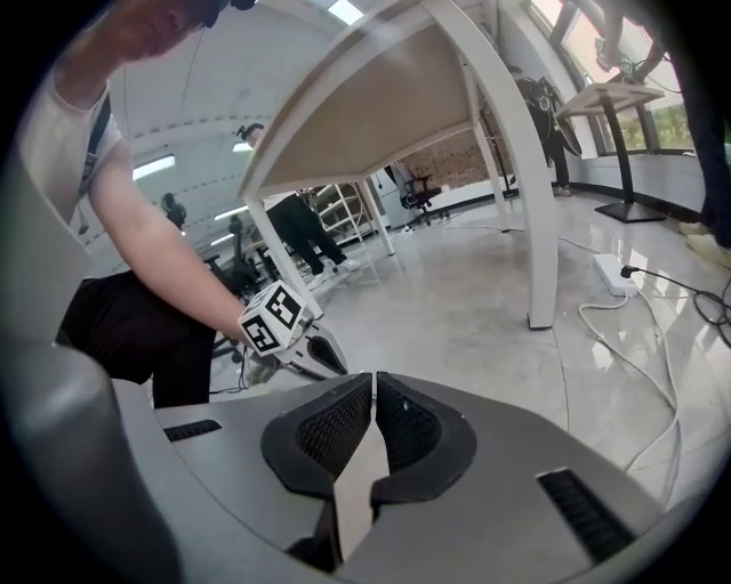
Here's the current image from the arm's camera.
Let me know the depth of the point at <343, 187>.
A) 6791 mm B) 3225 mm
B) 3225 mm
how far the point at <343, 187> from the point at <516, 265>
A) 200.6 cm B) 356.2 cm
B) 356.2 cm
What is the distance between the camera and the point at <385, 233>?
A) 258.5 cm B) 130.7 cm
B) 130.7 cm
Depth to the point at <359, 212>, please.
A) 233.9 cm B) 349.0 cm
B) 349.0 cm
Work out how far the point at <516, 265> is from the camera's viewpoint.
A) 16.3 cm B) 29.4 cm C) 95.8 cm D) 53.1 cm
D) 53.1 cm
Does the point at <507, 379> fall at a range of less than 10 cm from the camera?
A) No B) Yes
A) No
